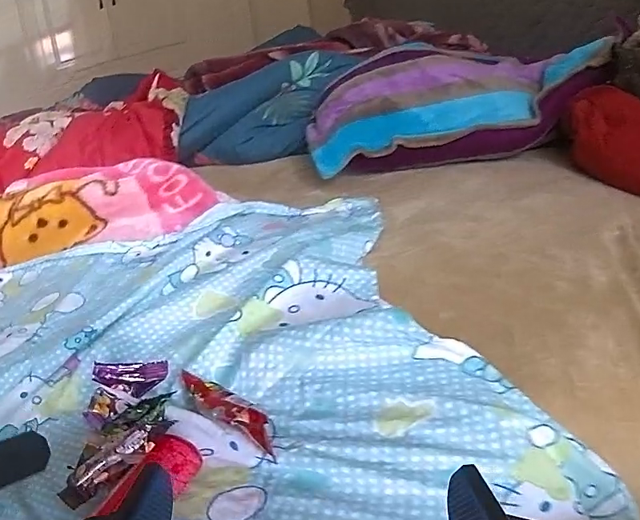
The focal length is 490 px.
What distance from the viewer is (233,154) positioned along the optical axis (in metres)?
0.88

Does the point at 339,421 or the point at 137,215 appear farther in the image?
the point at 137,215

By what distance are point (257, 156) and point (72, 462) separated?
691 mm

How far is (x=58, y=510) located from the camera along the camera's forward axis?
238mm

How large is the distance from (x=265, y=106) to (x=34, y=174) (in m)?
0.44

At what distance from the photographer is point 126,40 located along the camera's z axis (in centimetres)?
242.8

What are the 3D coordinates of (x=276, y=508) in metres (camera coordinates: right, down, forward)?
(-0.023, 0.131, 0.236)

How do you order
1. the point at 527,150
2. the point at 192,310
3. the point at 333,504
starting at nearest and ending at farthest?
the point at 333,504
the point at 192,310
the point at 527,150

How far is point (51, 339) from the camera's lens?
409mm

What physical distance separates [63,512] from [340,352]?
20.7 centimetres

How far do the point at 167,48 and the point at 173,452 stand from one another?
2.79 meters

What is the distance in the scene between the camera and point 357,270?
41.4 cm

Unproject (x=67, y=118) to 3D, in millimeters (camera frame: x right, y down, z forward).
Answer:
(-505, -311, 884)

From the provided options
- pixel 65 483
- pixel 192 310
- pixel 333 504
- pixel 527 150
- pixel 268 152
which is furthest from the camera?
pixel 268 152

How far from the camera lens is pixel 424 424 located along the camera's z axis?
0.27 m

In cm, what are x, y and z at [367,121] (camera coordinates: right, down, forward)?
(6.7, -20.1, 68.7)

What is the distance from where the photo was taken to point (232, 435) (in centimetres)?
27.2

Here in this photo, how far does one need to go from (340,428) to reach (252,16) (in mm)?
2947

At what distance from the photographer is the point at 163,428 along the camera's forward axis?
0.26 meters

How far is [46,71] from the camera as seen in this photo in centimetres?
225.9

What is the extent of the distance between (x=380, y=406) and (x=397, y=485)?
0.201 ft

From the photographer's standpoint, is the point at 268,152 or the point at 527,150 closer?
the point at 527,150

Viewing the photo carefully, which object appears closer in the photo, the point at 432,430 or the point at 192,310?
the point at 432,430
